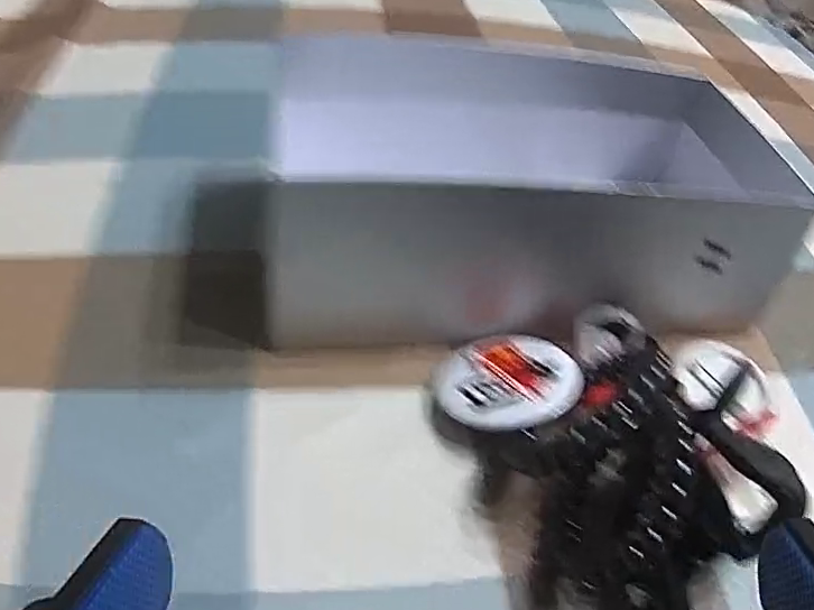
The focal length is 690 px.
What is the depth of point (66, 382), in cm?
18.3
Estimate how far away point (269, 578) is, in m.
0.158
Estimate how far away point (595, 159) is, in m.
0.292
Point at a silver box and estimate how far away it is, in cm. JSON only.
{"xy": [447, 192], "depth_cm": 17.6}
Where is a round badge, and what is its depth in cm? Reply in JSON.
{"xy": [497, 384], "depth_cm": 20.1}
